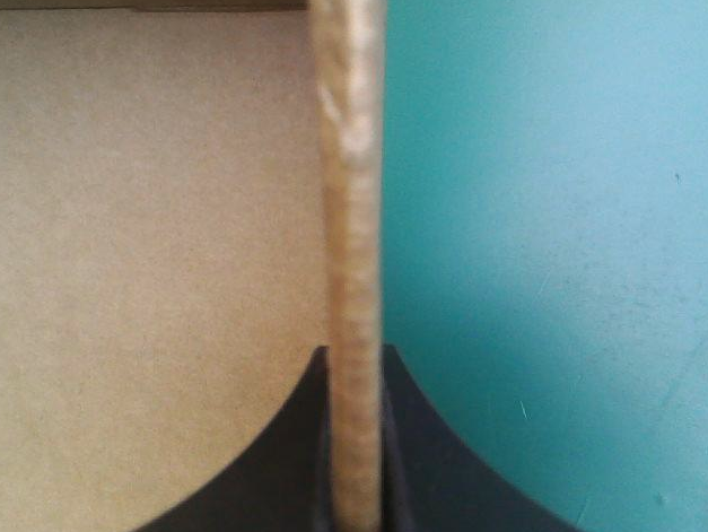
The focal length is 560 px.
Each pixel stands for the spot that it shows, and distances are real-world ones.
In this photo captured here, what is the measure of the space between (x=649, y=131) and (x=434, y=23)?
0.165 m

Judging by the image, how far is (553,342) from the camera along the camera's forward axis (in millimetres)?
323

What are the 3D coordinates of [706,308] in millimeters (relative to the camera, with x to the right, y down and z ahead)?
(184, 22, 297)

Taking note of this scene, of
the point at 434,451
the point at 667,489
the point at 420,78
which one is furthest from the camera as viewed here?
the point at 420,78

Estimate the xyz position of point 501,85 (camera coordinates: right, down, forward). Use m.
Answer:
(0.097, -0.119, 0.364)

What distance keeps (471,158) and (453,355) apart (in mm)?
127

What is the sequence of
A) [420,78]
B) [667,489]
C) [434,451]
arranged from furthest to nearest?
[420,78], [667,489], [434,451]

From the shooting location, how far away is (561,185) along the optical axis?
1.106 ft

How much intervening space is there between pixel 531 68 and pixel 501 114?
0.035 meters

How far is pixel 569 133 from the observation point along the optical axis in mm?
341

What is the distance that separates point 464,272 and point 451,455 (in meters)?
0.278

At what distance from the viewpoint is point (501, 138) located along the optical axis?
0.357 metres

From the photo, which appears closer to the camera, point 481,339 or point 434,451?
point 434,451

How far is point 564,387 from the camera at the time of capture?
0.317 meters

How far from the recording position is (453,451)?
0.081 metres

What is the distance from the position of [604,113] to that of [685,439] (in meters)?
0.186

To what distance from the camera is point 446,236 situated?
0.361m

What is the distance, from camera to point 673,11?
1.080 feet

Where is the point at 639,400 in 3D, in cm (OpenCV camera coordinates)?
(15.0, 7.0, 30.1)

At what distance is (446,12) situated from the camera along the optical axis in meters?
0.392

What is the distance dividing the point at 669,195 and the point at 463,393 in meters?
0.161

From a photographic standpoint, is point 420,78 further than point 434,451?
Yes

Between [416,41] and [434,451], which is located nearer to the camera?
[434,451]
